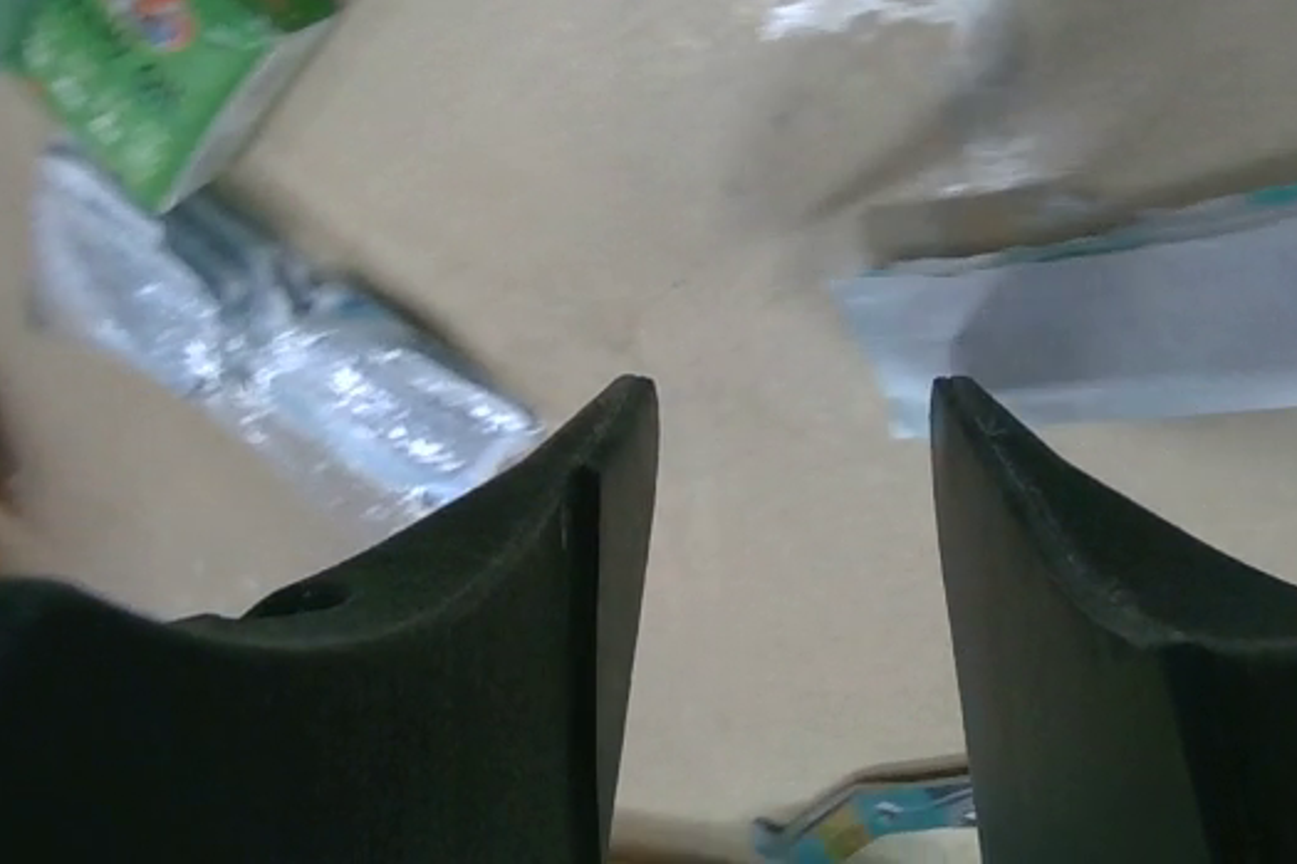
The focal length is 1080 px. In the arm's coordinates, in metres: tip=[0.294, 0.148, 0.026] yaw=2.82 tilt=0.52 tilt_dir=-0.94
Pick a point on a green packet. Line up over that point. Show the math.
Green packet: pixel (184, 16)
Going straight down, the gripper lands at: (843, 327)
Gap right in the picture ≈ -0.098 m
Gap up in the picture ≈ 0.040 m
Picture right, in the arm's axes = (cos(yaw), sin(yaw)) = (cos(2.82), sin(2.82)) = (-0.949, 0.316)
Picture up, in the arm's axes = (-sin(yaw), cos(yaw)) = (-0.316, -0.949)
Move = gap right × picture right + gap up × picture up = -0.098 × (-0.949, 0.316) + 0.040 × (-0.316, -0.949) = (0.080, -0.069) m
Goal = tip + move = (0.294, 0.148) + (0.080, -0.069) = (0.374, 0.079) m
Length of the move = √(0.080² + (-0.069)²) = 0.106 m
Lined up before the move (within 0.02 m)? 0.106 ≥ 0.02, so no
